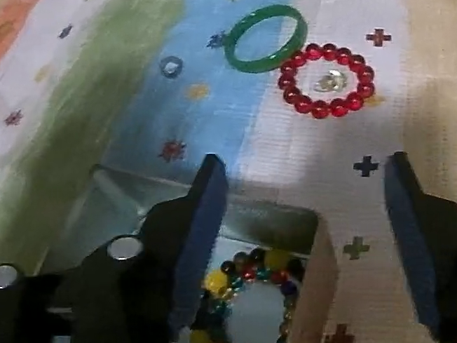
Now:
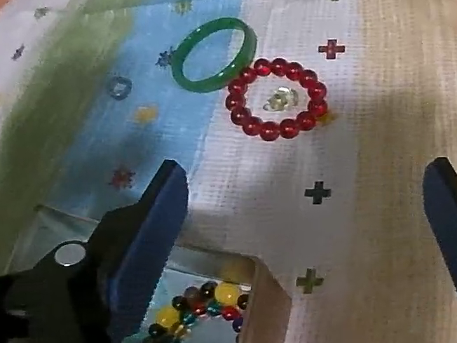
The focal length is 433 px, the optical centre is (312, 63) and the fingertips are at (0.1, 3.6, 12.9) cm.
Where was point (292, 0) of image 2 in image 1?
out of view
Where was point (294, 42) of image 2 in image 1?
[343, 30]
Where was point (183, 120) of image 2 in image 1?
[235, 98]
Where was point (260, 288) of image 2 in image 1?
[315, 253]
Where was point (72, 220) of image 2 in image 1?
[128, 180]
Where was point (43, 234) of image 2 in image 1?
[95, 198]
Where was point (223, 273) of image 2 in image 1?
[274, 239]
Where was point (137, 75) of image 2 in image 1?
[189, 55]
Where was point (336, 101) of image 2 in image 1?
[383, 85]
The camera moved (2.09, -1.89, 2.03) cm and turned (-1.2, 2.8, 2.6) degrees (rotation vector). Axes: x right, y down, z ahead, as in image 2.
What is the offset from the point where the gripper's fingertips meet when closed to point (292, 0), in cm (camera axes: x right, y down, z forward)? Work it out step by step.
In image 1: out of view, so can't triangulate
Depth ~ 36.9 cm
Right of the camera = (x - centre x) * depth / focal length = (292 - 312) * 36.9 / 433 = -1.7 cm
Down from the camera = (y - centre y) * depth / focal length = (0 - 63) * 36.9 / 433 = -5.4 cm
From the fingertips = (right, down, depth) - fingertips = (-1.7, -5.4, 36.9) - (0.1, 3.6, 12.9) = (-1.8, -9.0, 24.0) cm
Between the fingers? no
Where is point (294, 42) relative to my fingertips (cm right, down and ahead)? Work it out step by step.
In image 1: (343, 30)
Lens distortion: small
Without the rotation = (343, 30) rotated by (1.2, -2.8, -2.6) degrees = (320, 20)
Shift in x = 320 - 294 = 26 px
Pixels from centre = 320 - 312 = 8 px
Depth = (focal length * move right - pixels from centre * move ahead) / shift = (433 * 2.09 - 8 * 2.03) / 26 = (904.97 - 16.24) / 26 = 888.73 / 26 = 34.2 cm
Right of the camera = (x - centre x) * depth / focal length = (294 - 312) * 34.2 / 433 = -1.4 cm
Down from the camera = (y - centre y) * depth / focal length = (42 - 63) * 34.2 / 433 = -1.7 cm
From the fingertips = (right, down, depth) - fingertips = (-1.4, -1.7, 34.2) - (0.1, 3.6, 12.9) = (-1.5, -5.3, 21.3) cm
Between the fingers? no
